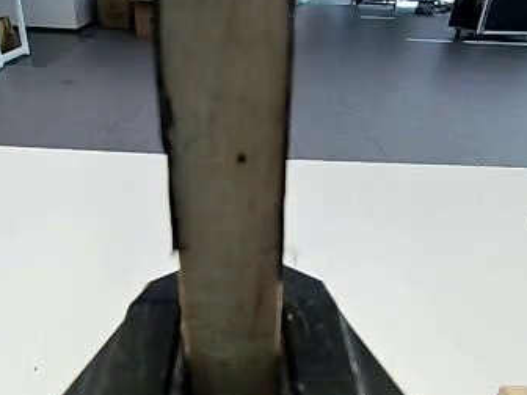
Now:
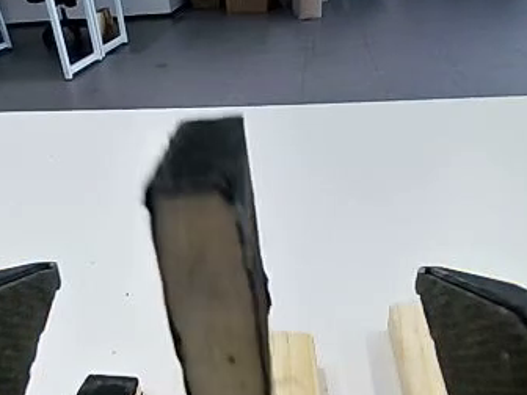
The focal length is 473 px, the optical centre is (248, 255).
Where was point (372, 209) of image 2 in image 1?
hidden
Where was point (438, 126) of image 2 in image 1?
[343, 188]
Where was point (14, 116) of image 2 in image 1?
out of view
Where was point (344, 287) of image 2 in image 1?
hidden
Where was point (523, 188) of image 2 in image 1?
[416, 256]
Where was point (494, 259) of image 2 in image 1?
[396, 327]
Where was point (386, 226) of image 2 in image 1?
hidden
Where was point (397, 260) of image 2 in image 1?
hidden
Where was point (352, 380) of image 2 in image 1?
out of view
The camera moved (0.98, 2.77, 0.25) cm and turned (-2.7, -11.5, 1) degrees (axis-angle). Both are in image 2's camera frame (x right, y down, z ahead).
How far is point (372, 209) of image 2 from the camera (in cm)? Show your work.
In image 1: hidden, so can't triangulate
Estimated depth ≈ 32.7 cm
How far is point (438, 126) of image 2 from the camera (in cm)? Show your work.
In image 1: (343, 188)
Lens distortion: small
With the camera's turn undone = (343, 188) rotated by (2.7, 11.5, -1) degrees = (447, 157)
Shift in y = 157 - 126 = 31 px
Pixels from centre = 157 - 255 = -98 px
Depth = (focal length * move down - pixels from centre * move ahead) / shift = (473 * 2.77 - (-98) * 0.25) / 31 = (1310.21 - (-24.5)) / 31 = 1334.71 / 31 = 43.1 cm
